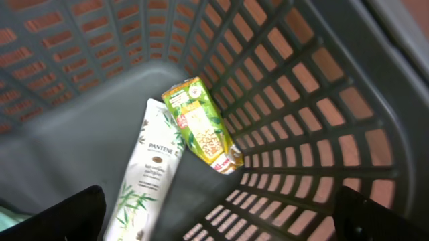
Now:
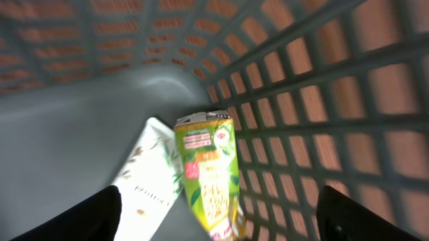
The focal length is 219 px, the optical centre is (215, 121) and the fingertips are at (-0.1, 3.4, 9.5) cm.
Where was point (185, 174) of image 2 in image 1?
[178, 125]
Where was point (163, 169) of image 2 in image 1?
[166, 130]
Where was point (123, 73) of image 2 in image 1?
[121, 74]
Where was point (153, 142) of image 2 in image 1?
[154, 114]
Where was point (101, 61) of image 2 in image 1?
[103, 68]
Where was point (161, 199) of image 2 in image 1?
[170, 148]
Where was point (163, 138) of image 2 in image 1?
[162, 111]
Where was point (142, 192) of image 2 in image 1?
[154, 147]
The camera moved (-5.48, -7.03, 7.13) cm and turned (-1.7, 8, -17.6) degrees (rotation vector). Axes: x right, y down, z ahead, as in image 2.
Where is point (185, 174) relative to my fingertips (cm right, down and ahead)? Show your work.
Same point in image 1: (178, 125)
Lens distortion: small
With the camera's turn undone = (178, 125) rotated by (1.7, -8, 17.6) degrees = (148, 102)
Parallax in y = 102 - 174 = -72 px
Pixels from centre = 102 - 121 = -19 px
Depth = (focal length * move down - pixels from centre * move ahead) / parallax = (219 * (-7.03) - (-19) * 7.13) / (-72) = (-1539.57 - (-135.47)) / (-72) = -1404.1 / (-72) = 19.5 cm
Right of the camera = (x - centre x) * depth / focal length = (185 - 215) * 19.5 / 219 = -2.7 cm
Down from the camera = (y - centre y) * depth / focal length = (174 - 121) * 19.5 / 219 = 4.7 cm
Offset = (right, down, depth) - fingertips = (-2.7, 4.7, 19.5) - (-0.1, 3.4, 9.5) = (-2.6, 1.3, 10.0) cm
Between the fingers? no
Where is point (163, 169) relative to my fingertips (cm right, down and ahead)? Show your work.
Same point in image 1: (166, 130)
Lens distortion: small
With the camera's turn undone = (166, 130) rotated by (1.7, -8, 17.6) degrees = (134, 103)
Parallax in y = 103 - 169 = -66 px
Pixels from centre = 103 - 121 = -18 px
Depth = (focal length * move down - pixels from centre * move ahead) / parallax = (219 * (-7.03) - (-18) * 7.13) / (-66) = (-1539.57 - (-128.34)) / (-66) = -1411.23 / (-66) = 21.4 cm
Right of the camera = (x - centre x) * depth / focal length = (163 - 215) * 21.4 / 219 = -5.1 cm
Down from the camera = (y - centre y) * depth / focal length = (169 - 121) * 21.4 / 219 = 4.7 cm
Offset = (right, down, depth) - fingertips = (-5.1, 4.7, 21.4) - (-0.1, 3.4, 9.5) = (-5.0, 1.3, 11.9) cm
Between the fingers? no
